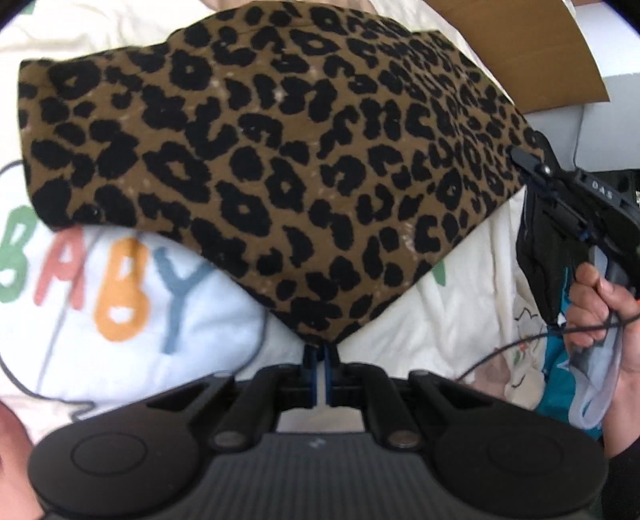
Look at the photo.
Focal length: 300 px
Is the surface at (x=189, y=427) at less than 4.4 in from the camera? yes
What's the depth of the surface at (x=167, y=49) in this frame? about 4 in
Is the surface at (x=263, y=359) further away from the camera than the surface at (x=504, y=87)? no
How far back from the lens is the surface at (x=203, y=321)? about 5 in
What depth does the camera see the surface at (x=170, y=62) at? about 4 in
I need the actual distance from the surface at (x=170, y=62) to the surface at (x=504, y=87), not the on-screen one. about 19 in
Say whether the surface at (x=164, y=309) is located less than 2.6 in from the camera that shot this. no
